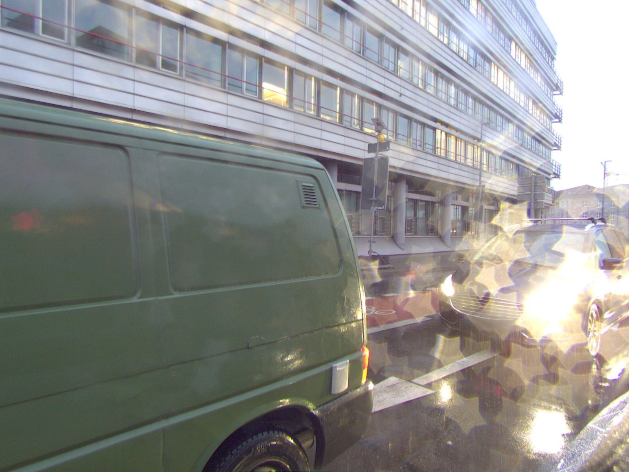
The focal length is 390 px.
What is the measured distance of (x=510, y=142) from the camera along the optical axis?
108 feet

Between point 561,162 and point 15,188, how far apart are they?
2217 inches

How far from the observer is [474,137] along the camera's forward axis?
89.3 ft

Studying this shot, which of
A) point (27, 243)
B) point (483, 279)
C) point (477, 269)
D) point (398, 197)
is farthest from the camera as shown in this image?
point (398, 197)

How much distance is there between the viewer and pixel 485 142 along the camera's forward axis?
94.1 ft

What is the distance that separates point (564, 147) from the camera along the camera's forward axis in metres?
49.1

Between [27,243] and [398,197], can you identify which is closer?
[27,243]

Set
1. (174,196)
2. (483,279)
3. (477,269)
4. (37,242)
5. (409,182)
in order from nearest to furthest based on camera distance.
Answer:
1. (37,242)
2. (174,196)
3. (483,279)
4. (477,269)
5. (409,182)

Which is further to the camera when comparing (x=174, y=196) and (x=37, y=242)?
(x=174, y=196)

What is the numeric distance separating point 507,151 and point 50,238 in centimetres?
3585

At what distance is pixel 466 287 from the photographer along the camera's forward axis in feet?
17.4

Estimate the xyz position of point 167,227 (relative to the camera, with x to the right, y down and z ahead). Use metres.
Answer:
(-0.49, -0.03, 1.27)

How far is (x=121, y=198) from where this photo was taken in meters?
1.33

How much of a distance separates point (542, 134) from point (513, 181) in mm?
10664

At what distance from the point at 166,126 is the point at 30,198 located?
2.09ft

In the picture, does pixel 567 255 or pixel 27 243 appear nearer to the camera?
pixel 27 243

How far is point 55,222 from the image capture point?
3.53ft

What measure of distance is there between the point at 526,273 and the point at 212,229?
499cm

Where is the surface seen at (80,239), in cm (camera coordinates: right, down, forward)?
(-69, 1, 111)

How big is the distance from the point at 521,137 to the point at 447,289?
35.5m

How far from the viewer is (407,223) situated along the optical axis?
2348cm

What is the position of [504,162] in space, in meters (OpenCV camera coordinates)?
(15.21, -5.68, 32.55)

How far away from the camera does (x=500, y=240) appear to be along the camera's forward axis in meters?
6.77
